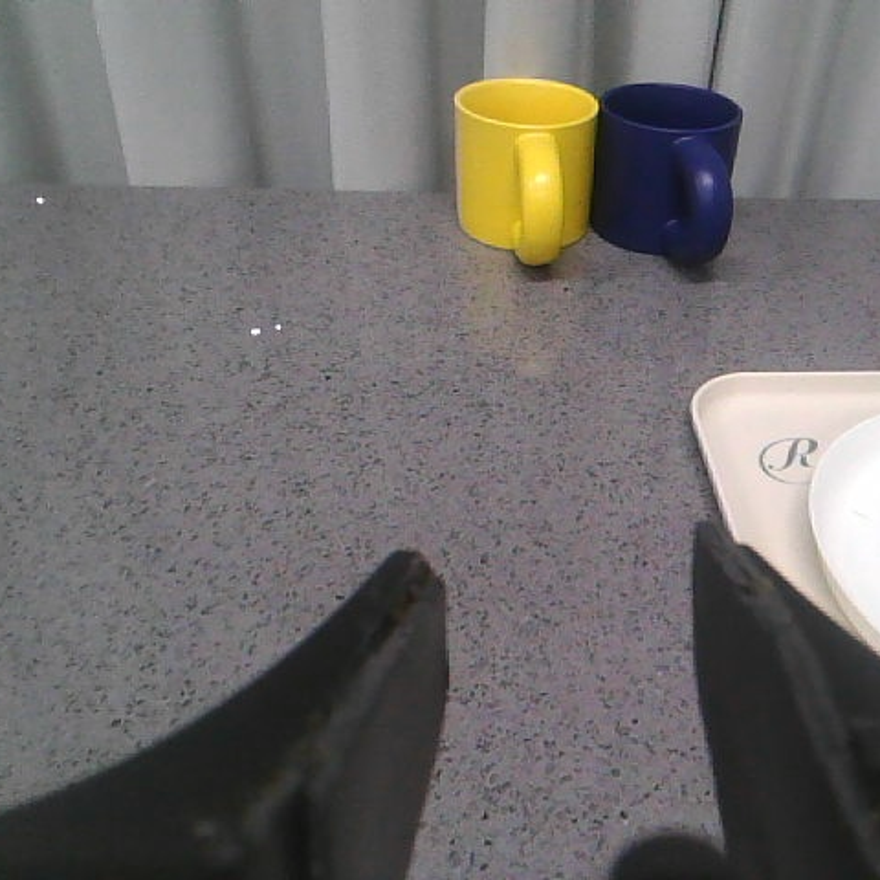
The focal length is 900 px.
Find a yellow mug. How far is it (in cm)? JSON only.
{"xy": [521, 129], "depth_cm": 51.6}
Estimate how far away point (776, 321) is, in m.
0.512
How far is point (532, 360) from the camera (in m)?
0.467
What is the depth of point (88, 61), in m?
0.595
